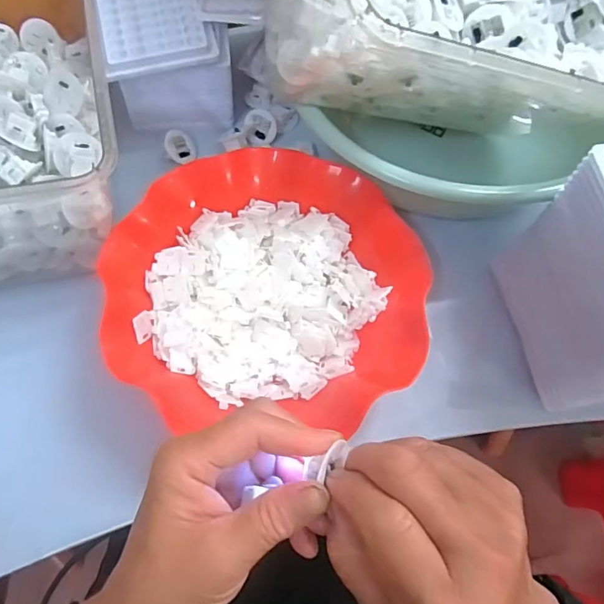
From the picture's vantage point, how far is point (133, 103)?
17.19 inches

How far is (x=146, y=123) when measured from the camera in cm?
46.0

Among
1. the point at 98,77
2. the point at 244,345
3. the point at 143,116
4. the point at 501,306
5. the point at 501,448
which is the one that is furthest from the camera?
the point at 501,448

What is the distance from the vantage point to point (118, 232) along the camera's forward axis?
1.134 ft

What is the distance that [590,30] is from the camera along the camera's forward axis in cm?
40.3

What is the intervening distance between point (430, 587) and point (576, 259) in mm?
240

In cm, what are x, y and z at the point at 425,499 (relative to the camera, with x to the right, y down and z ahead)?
(4.7, 7.5, 19.1)

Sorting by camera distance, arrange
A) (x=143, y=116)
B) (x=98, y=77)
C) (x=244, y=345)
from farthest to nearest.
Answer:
(x=143, y=116)
(x=244, y=345)
(x=98, y=77)

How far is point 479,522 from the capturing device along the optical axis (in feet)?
0.624

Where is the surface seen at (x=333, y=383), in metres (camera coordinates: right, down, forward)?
(0.022, 0.059, 0.357)

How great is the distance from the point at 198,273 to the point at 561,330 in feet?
0.862

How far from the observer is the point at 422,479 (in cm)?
19.4

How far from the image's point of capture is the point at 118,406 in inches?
14.29

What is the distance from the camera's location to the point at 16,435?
1.146 ft

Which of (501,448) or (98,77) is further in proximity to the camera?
(501,448)

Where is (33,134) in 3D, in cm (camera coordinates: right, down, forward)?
(-18.7, -11.7, 32.7)

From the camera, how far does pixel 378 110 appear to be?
379 millimetres

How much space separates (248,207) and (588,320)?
0.255 meters

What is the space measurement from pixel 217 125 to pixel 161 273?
7.48 inches

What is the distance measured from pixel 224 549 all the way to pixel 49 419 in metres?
0.221

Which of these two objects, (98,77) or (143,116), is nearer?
(98,77)

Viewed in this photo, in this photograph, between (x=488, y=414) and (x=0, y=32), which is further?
(x=0, y=32)

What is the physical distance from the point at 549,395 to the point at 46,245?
38.0 cm
